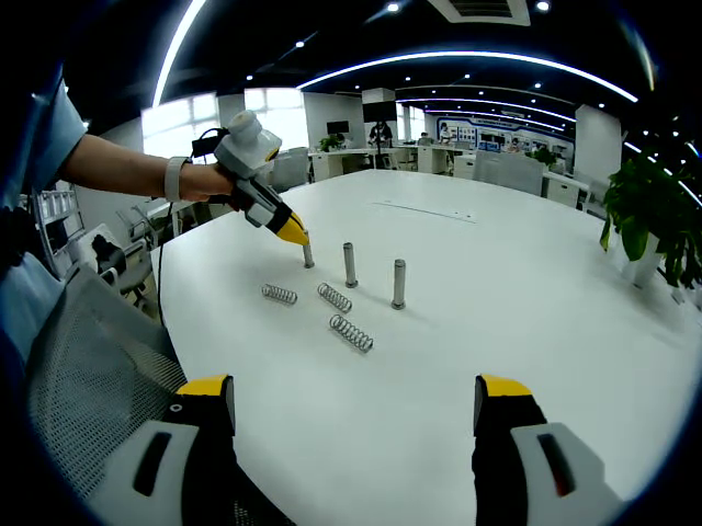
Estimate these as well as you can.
Distance from camera: which is greater, the spot at pixel column 380, row 264 or the spot at pixel column 426, row 141?
the spot at pixel column 426, row 141
Distance from camera: which is greater, the spot at pixel column 375, row 172 or the spot at pixel column 215, row 223?
the spot at pixel column 375, row 172
Distance from camera: which is greater, the spot at pixel column 389, row 294 or the spot at pixel column 513, row 115?
the spot at pixel column 513, row 115
The spot at pixel column 397, row 175: less than 200 cm from camera?
yes
What is the true 3D distance from the spot at pixel column 397, row 175 to the spot at pixel column 389, row 294? Roughly is fine.
88 cm
The spot at pixel column 513, row 115 from the spot at pixel column 426, row 141, distance? Roughly is fine.
348 cm
For the log: distance between the spot at pixel column 375, row 172 and the spot at pixel column 380, row 264? Roughly is fine.
93 cm
